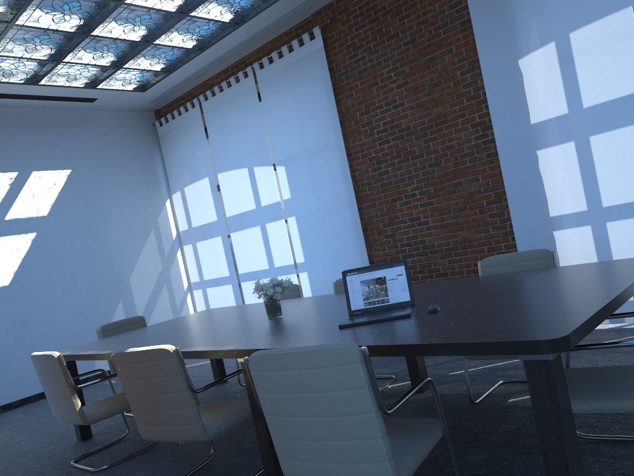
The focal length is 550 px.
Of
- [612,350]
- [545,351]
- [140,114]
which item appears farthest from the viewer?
[140,114]

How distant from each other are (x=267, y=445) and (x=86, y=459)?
2029mm

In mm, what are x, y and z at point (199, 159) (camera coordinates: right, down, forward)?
(-1806, -1543, 8445)

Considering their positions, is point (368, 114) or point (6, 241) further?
point (6, 241)

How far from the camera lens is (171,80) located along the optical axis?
788 cm

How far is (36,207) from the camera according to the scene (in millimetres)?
7623

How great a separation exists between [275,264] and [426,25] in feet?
11.9

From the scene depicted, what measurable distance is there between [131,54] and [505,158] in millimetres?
4607

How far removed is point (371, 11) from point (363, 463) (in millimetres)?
5376

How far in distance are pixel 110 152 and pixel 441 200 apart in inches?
211

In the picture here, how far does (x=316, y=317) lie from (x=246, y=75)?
5096mm

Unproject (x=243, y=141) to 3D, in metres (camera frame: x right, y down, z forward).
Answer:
(-1.03, -1.67, 7.70)

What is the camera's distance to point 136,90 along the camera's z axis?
8.04 meters

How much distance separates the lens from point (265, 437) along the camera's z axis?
3061mm

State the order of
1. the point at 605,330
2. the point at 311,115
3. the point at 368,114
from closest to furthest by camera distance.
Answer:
the point at 605,330 < the point at 368,114 < the point at 311,115

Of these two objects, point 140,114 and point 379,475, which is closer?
point 379,475

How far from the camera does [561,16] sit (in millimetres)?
4733

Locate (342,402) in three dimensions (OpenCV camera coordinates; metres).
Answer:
(0.09, 0.51, 1.96)

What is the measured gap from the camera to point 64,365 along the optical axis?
383cm

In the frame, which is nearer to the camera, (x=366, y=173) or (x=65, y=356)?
(x=65, y=356)

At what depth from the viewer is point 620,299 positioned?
2.29m

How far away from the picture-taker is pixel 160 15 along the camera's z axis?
5879mm

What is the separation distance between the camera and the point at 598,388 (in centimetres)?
240
